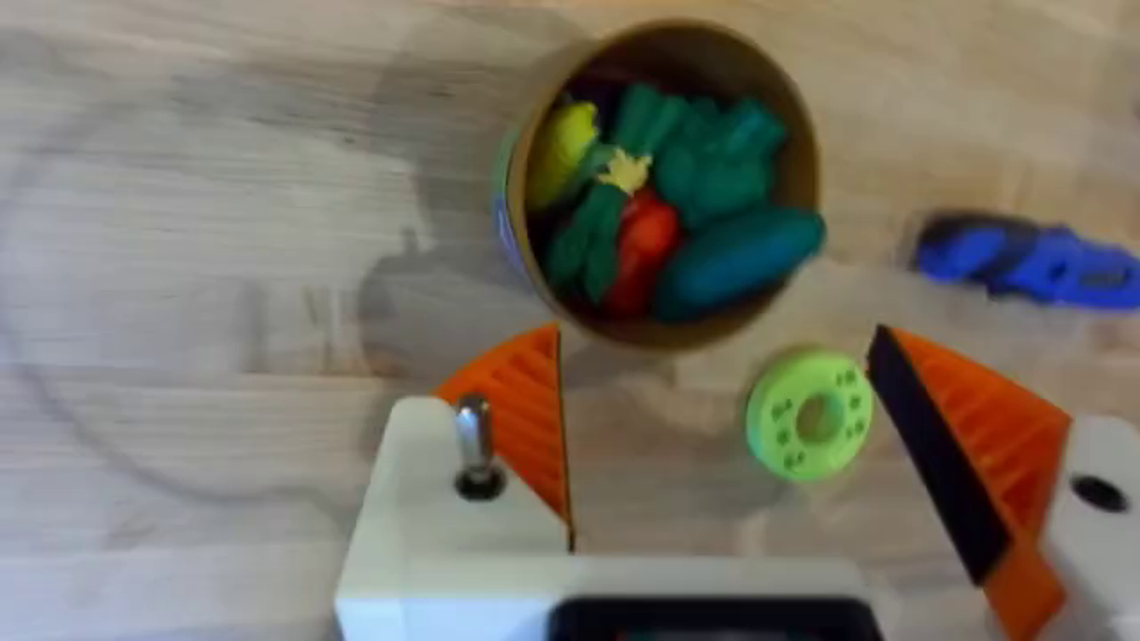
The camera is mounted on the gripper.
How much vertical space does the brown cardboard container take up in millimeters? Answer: 98
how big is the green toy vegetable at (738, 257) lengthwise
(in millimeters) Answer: 79
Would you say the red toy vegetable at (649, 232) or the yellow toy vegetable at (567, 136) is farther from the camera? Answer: red toy vegetable
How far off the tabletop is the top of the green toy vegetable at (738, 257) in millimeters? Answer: 108
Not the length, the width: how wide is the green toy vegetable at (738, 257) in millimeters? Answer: 33
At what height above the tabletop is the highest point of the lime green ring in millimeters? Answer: 20
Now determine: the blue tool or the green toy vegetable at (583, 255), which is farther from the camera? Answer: blue tool
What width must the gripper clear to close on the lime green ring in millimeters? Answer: 89
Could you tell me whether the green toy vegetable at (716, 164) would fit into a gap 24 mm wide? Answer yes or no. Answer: no
